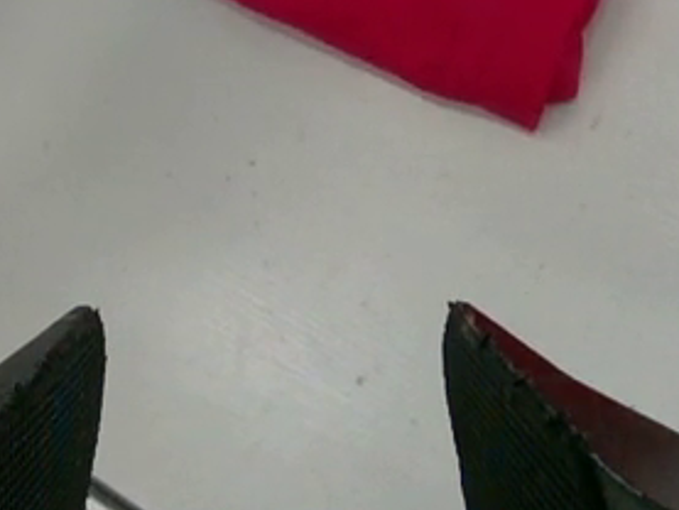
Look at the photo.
range pixel (305, 207) to pixel (204, 413) (cm): 11.8
pixel (182, 30) depth estimate (cm): 52.2
pixel (506, 315) z-depth (cm): 44.4
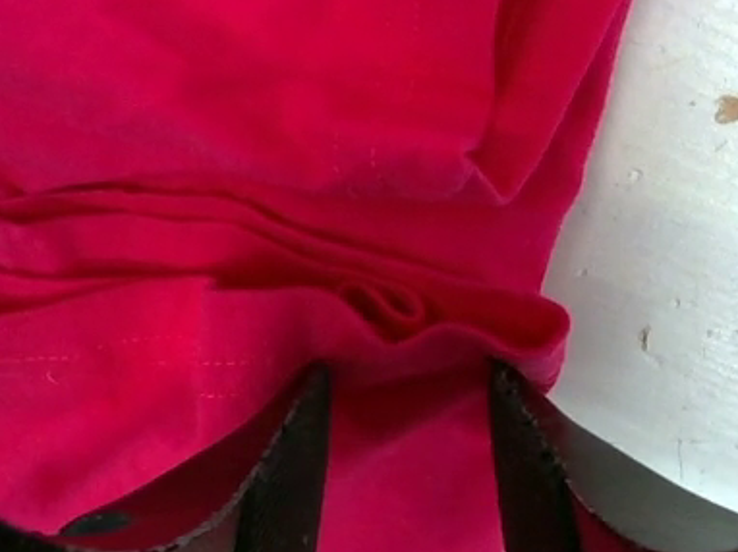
range pixel (116, 211) to pixel (681, 454) (cm): 12.4
pixel (116, 211) depth estimate (cm): 14.5
pixel (681, 454) z-depth (cm): 15.6
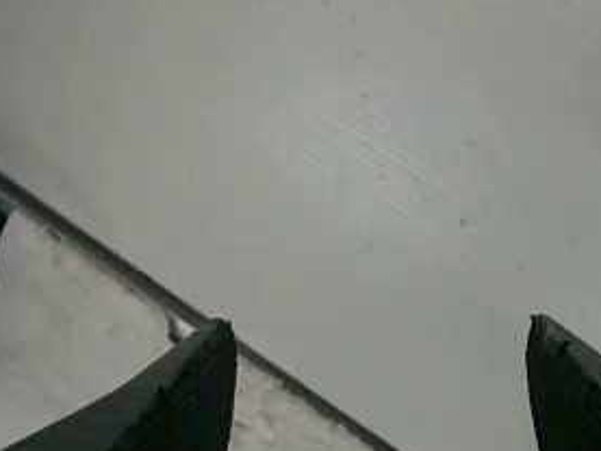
range pixel (174, 63) to pixel (591, 126) (cm): 22.2
pixel (591, 126) depth estimate (cm): 35.1
pixel (231, 302) z-depth (cm): 45.5
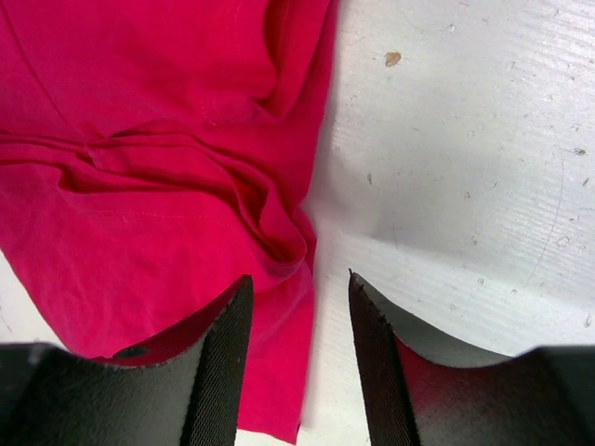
range pixel (19, 242) to pixel (269, 145) (cm): 18.1
pixel (529, 226) depth estimate (cm): 14.1
pixel (19, 242) z-depth (cm): 22.0
